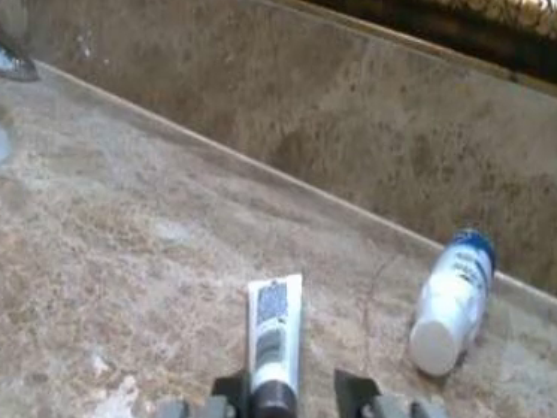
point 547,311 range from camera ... 40 cm.
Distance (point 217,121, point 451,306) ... 32 cm.
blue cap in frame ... Yes.
